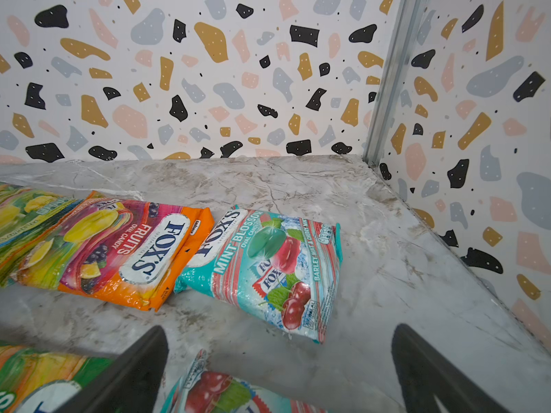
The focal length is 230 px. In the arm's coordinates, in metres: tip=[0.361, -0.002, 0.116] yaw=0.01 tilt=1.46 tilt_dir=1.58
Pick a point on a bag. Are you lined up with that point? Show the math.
Bag: at (110, 255)
Where the gripper would land if lowered vertically: below the picture
Offset right in the picture ≈ -0.160 m
Offset up in the picture ≈ 0.112 m
Picture right, in the arm's axes = (cos(yaw), sin(yaw)) = (cos(0.01), sin(0.01)) = (1.000, 0.010)
Picture up, in the arm's axes = (-sin(yaw), cos(yaw)) = (-0.010, 1.000)
Move = offset right · picture right + offset up · picture up = -0.160 · (1.000, 0.010) + 0.112 · (-0.010, 1.000) = (-0.161, 0.110) m
New position = tip + move = (0.361, -0.002) + (-0.161, 0.110) = (0.200, 0.108) m
Length of the move = √((-0.161)² + 0.110²) = 0.195 m
Lined up (within 0.02 m)? 0.195 ≥ 0.02, so no
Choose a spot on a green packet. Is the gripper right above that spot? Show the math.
Green packet: at (22, 210)
Where the gripper would land if lowered vertically: below the picture
Offset right in the picture ≈ -0.299 m
Offset up in the picture ≈ 0.175 m
Picture right, in the arm's axes = (cos(yaw), sin(yaw)) = (cos(0.01), sin(0.01)) = (1.000, 0.010)
Picture up, in the arm's axes = (-sin(yaw), cos(yaw)) = (-0.010, 1.000)
Move = offset right · picture right + offset up · picture up = -0.299 · (1.000, 0.010) + 0.175 · (-0.010, 1.000) = (-0.301, 0.172) m
New position = tip + move = (0.361, -0.002) + (-0.301, 0.172) = (0.060, 0.170) m
Length of the move = √((-0.301)² + 0.172²) = 0.347 m
Lined up (within 0.02 m)? 0.347 ≥ 0.02, so no
